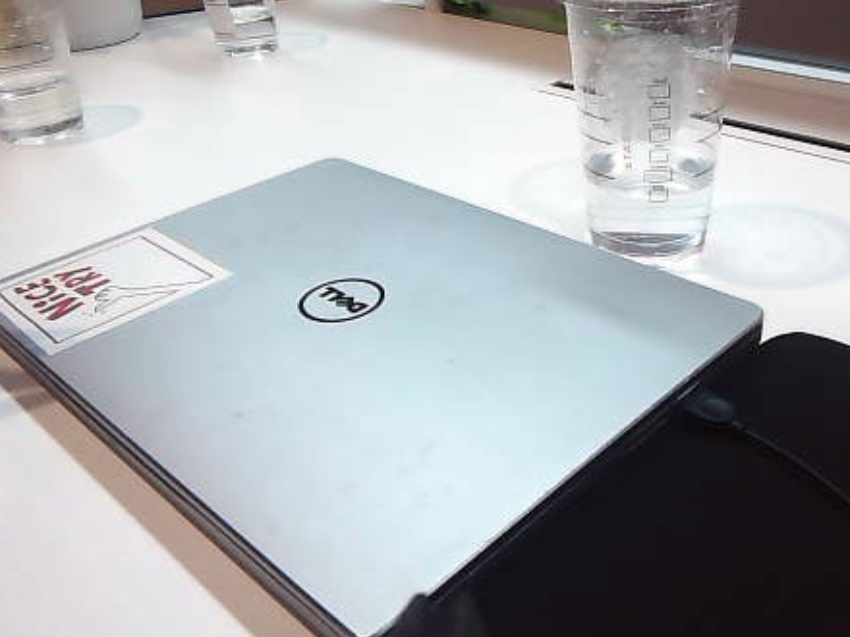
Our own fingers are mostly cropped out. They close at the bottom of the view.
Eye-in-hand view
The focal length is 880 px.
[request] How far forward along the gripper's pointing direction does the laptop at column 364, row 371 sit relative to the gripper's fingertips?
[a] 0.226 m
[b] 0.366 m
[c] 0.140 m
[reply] a
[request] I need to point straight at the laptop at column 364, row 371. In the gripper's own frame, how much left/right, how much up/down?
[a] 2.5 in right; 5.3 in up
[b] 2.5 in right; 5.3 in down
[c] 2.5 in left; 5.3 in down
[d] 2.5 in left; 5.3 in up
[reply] c
